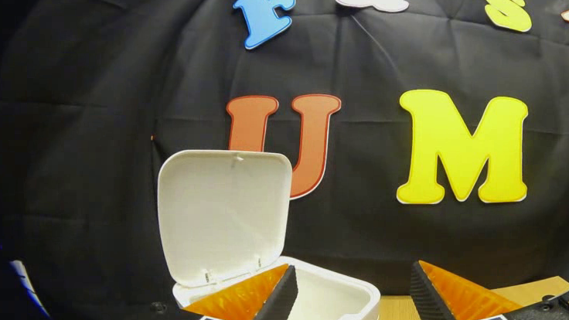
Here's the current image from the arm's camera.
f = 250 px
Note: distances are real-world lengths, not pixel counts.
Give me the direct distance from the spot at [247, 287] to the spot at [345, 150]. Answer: Approx. 18.9 inches
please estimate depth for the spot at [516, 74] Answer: Approx. 16.2 inches
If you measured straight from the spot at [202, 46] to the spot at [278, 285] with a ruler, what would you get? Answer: Approx. 31.3 inches
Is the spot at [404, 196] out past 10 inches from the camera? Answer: Yes
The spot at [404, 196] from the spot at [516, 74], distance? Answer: Approx. 20.3 inches
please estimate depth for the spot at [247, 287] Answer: Approx. 4.6 inches
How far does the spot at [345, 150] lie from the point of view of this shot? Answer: Approx. 21.9 inches
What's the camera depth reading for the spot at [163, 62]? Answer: Approx. 26.8 inches
